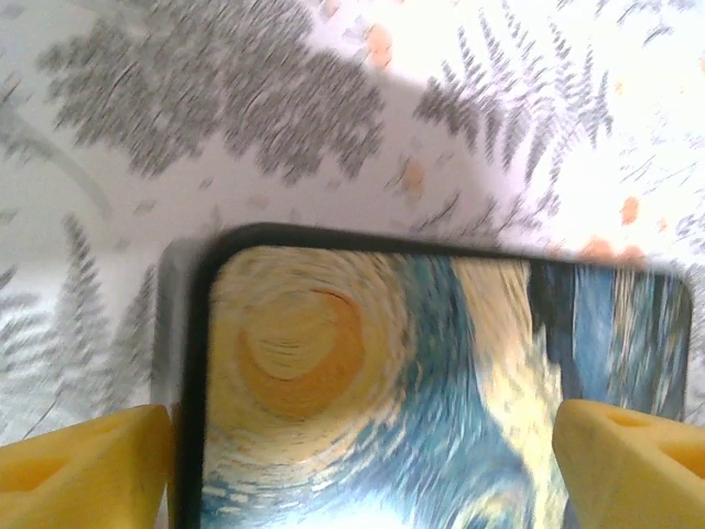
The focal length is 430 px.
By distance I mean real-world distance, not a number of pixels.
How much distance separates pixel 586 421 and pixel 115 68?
16.3cm

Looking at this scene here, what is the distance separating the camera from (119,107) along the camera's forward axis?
0.138m

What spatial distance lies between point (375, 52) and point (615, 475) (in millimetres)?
173

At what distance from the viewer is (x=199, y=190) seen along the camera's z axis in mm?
152

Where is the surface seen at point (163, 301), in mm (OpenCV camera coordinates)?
(-67, 13, 148)

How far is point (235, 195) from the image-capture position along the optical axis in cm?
15.8

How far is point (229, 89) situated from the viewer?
6.09 inches

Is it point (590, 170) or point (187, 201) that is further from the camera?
point (590, 170)

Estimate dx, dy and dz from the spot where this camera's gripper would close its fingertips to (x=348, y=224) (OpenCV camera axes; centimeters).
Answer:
(-0.5, -5.2, 8.8)

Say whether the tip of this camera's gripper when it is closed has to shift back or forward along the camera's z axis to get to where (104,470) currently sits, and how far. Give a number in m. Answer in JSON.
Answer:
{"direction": "back", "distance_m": 0.024}

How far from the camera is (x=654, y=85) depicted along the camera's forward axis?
0.963 ft

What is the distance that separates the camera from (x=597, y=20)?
0.847 ft

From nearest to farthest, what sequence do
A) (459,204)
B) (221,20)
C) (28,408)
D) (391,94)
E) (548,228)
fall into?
(28,408)
(221,20)
(391,94)
(459,204)
(548,228)

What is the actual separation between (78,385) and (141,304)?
31 millimetres

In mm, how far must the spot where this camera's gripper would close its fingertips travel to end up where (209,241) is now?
92

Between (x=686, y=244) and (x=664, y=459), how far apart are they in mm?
339

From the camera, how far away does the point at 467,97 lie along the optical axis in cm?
21.1

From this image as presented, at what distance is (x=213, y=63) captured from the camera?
0.497 ft

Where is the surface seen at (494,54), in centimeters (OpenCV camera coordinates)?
(7.1, -10.8, 21.8)

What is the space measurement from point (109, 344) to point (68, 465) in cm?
8.2

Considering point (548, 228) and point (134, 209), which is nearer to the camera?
point (134, 209)

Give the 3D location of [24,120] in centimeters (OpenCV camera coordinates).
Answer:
(-9.9, -4.3, 12.6)

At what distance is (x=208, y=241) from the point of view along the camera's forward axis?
0.154m

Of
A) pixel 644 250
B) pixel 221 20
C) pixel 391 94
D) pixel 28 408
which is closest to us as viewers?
pixel 28 408

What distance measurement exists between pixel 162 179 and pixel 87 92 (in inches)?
1.32

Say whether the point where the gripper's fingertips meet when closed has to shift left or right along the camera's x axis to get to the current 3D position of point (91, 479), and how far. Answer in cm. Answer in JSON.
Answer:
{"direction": "left", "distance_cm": 4.3}

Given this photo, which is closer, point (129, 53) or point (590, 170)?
point (129, 53)
